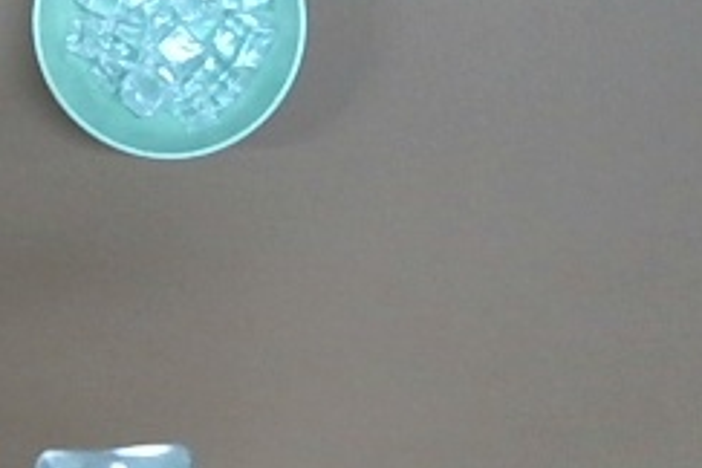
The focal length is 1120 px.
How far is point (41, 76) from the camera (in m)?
0.607
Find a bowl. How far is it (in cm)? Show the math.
Pixel: (154, 137)
Endpoints: (33, 21), (304, 21)
Size in the image = 304 - 33 = 271 px
True size ≈ 13.5 cm
Distance = focal length · true size / size in the image = 1120 · 13.5 / 271 = 55.8 cm
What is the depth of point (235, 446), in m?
0.652
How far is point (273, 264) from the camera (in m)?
0.629
